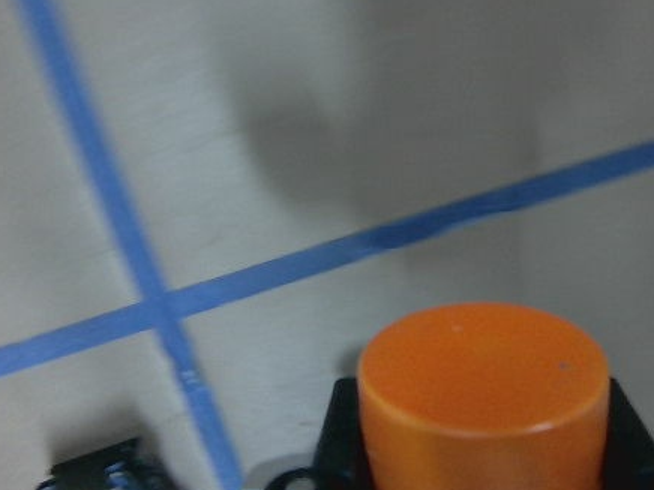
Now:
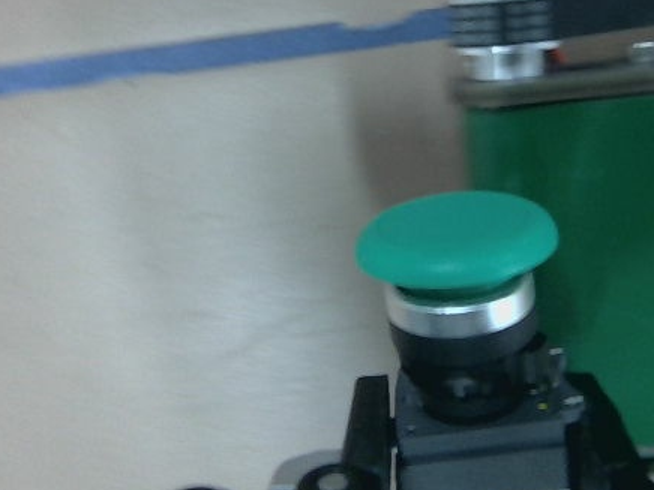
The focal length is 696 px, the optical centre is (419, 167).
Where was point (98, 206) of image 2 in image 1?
hidden
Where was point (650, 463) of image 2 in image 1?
on the gripper
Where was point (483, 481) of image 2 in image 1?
on the gripper
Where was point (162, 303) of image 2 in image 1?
hidden
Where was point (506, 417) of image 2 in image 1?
on the gripper
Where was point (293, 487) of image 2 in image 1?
on the gripper
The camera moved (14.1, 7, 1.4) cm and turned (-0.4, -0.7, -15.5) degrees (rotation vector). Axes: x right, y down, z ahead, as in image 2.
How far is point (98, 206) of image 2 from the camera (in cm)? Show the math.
In image 1: hidden, so can't triangulate
Depth ≈ 23.6 cm
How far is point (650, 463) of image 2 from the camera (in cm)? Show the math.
In image 1: it moves with the camera, so can't triangulate
Depth ≈ 11.3 cm
